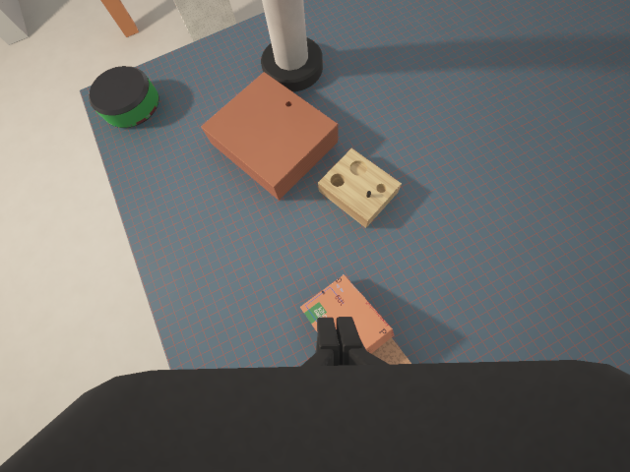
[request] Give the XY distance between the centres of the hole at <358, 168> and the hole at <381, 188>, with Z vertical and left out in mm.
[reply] 38 mm.
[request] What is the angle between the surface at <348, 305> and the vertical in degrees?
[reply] 66 deg.
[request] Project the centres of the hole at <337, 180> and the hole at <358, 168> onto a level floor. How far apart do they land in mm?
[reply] 30 mm.
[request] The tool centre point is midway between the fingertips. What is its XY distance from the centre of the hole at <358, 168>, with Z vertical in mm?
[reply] 201 mm.
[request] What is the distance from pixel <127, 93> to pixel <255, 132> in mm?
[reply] 196 mm.
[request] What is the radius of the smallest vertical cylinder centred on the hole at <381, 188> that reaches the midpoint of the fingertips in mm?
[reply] 180 mm.
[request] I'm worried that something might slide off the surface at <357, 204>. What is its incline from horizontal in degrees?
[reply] 1 deg.
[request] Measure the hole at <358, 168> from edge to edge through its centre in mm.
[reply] 21 mm.
